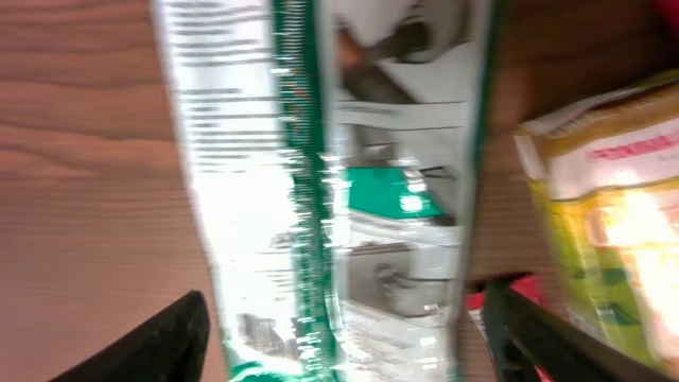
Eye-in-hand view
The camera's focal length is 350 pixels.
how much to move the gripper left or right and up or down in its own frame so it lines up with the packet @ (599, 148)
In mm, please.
right 83 millimetres, then up 38 millimetres
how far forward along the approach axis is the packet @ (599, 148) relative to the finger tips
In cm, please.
3.2 centimetres
